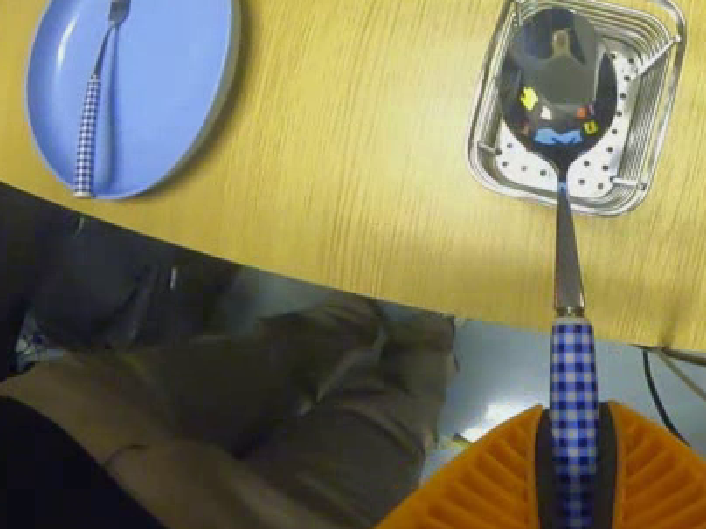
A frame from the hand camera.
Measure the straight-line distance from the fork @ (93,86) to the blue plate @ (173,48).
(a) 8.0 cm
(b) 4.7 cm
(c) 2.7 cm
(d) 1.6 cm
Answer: (a)
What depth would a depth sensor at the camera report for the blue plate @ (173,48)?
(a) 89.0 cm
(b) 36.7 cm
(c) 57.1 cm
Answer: (b)
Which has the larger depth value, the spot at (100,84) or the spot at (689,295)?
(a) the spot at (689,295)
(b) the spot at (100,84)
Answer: (b)
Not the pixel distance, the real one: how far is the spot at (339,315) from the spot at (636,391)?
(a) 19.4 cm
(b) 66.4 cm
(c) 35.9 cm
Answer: (b)
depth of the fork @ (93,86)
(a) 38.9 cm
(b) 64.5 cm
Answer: (a)
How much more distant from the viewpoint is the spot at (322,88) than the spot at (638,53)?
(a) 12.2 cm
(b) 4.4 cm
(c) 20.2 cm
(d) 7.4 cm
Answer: (d)
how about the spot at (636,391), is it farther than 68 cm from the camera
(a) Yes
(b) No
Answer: (a)
